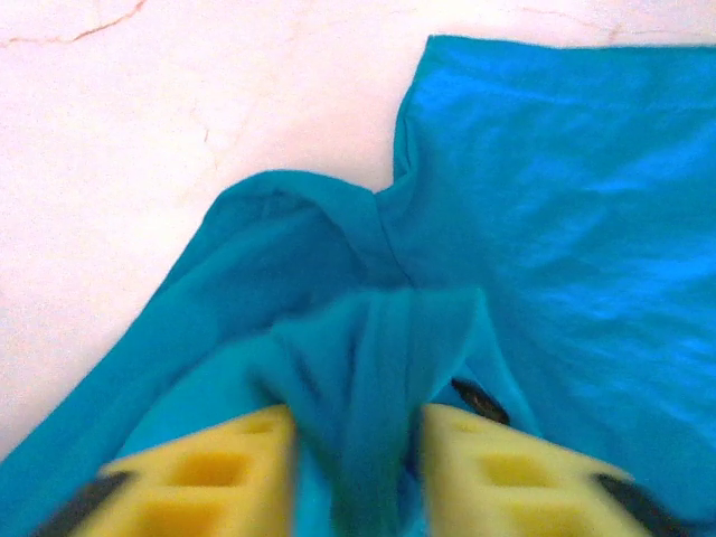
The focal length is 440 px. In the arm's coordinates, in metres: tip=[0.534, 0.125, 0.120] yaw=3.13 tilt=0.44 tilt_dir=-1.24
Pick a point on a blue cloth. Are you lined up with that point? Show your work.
Blue cloth: at (553, 190)
Where the gripper would land: (362, 425)
Error right in the picture: about 0.057 m
Error up in the picture: about 0.059 m
Picture right, in the arm's axes = (cos(yaw), sin(yaw)) = (cos(3.13), sin(3.13)) = (-1.000, 0.012)
Picture up, in the arm's axes = (-sin(yaw), cos(yaw)) = (-0.012, -1.000)
Move = error right * picture right + error up * picture up = 0.057 * (-1.000, 0.012) + 0.059 * (-0.012, -1.000) = (-0.058, -0.058) m
Goal = tip + move = (0.534, 0.125) + (-0.058, -0.058) = (0.476, 0.067) m
Distance to move = sqrt((-0.058)^2 + (-0.058)^2) = 0.082 m
Lined up (within 0.02 m)? 0.082 >= 0.02, so no
